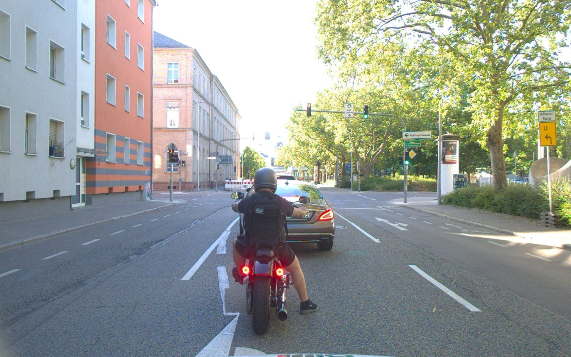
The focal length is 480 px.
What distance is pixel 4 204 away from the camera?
1486 centimetres

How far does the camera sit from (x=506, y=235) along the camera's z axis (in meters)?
13.6

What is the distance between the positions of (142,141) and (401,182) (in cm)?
3131

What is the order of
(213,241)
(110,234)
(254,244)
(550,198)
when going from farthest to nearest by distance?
(550,198) → (110,234) → (213,241) → (254,244)

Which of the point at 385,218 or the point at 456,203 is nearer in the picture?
the point at 385,218

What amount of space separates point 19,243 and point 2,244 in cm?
43

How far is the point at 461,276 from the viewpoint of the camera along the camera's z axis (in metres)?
7.64

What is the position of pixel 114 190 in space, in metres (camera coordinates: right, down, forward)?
(-8.86, 0.71, 24.27)

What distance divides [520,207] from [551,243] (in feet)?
17.9

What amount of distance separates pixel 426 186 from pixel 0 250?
46.6 metres

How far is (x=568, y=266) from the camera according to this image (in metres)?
8.83

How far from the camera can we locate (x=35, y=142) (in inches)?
652

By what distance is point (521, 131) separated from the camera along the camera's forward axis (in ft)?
86.5

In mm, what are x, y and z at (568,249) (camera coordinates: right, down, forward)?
(6449, 1623, 11130)

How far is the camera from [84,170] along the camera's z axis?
854 inches

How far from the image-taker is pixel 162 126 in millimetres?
48154

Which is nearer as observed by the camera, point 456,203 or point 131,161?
point 456,203

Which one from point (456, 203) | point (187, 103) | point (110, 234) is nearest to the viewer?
point (110, 234)

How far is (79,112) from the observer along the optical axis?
2014 cm

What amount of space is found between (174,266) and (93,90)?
15805mm

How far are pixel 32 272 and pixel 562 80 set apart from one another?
23281 mm

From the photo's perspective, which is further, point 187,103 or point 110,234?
point 187,103

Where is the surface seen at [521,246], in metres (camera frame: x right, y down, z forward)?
(5.48, 1.60, 11.37)
